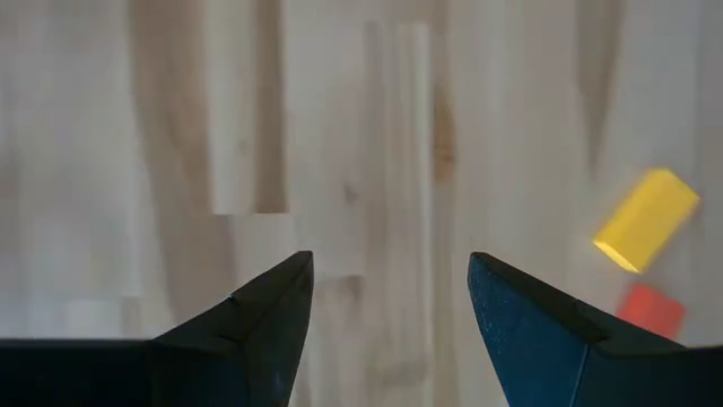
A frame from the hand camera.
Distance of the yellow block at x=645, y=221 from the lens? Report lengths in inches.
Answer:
9 inches
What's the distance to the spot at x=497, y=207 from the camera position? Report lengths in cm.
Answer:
23 centimetres
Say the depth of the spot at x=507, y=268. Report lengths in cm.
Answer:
9 centimetres
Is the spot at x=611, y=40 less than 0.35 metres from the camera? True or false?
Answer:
true
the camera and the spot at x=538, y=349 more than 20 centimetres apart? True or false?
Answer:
false
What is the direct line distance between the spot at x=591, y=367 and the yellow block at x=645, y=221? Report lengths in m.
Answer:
0.21 metres
